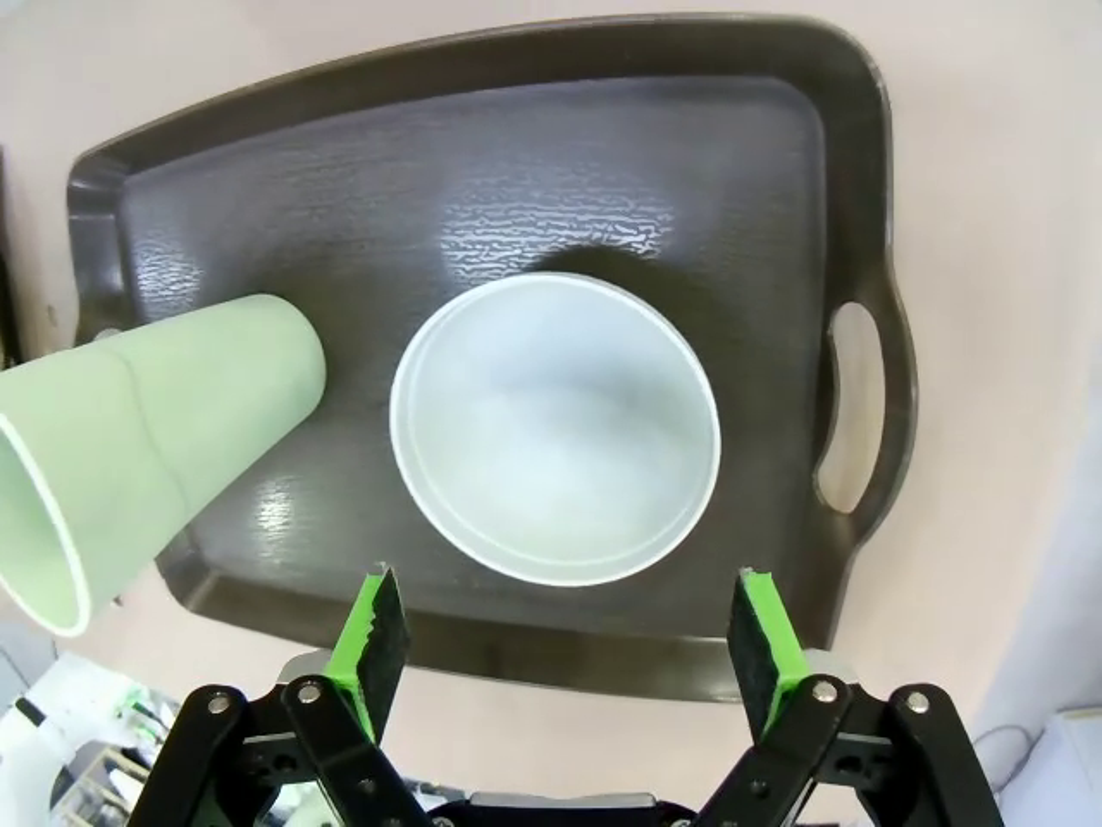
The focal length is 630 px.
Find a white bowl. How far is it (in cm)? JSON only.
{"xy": [555, 447], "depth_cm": 25.8}
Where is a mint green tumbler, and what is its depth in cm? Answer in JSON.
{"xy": [155, 447], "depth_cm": 16.4}
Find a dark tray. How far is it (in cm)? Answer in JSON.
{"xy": [517, 192], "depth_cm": 22.9}
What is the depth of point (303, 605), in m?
0.34
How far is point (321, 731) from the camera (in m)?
0.09
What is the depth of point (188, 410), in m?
0.18
